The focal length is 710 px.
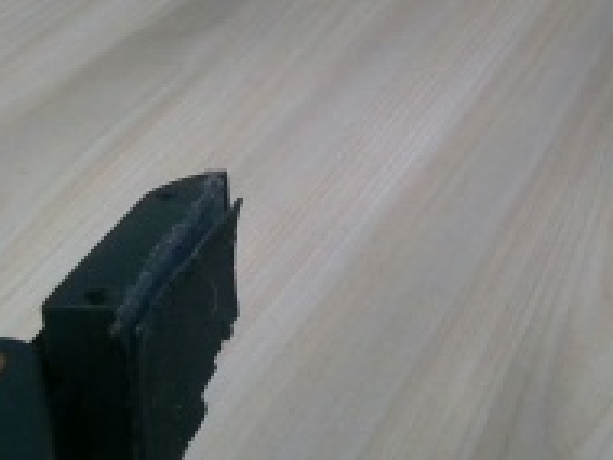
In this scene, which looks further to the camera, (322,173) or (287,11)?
(287,11)

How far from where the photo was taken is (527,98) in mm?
224

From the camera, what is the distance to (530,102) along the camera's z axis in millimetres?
223

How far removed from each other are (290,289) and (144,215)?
0.349 feet

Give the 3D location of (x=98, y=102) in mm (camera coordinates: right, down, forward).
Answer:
(-68, -43, 243)

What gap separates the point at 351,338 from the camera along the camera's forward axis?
181 millimetres

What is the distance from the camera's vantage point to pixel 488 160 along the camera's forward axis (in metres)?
0.211

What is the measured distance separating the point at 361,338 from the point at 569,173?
8.2 cm

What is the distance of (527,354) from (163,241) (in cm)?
11.9

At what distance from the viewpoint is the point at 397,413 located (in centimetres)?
16.8

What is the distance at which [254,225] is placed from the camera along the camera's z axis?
206 millimetres

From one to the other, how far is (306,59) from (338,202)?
0.065 metres

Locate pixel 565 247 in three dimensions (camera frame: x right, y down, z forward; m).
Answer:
(0.072, 0.005, 0.189)

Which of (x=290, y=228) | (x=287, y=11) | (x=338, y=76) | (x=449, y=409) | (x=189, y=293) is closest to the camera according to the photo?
(x=189, y=293)

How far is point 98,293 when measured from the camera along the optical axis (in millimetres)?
73

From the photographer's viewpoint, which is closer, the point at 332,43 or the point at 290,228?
the point at 290,228

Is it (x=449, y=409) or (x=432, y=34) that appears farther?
(x=432, y=34)

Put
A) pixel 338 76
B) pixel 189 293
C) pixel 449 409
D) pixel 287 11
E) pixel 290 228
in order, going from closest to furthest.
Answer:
pixel 189 293
pixel 449 409
pixel 290 228
pixel 338 76
pixel 287 11

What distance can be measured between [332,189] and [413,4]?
0.308ft

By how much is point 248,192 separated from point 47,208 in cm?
5.9

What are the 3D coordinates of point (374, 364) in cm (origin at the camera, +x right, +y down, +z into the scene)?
(1.7, 3.3, 17.6)

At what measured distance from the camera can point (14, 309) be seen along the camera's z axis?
198 mm

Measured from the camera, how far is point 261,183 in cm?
21.5
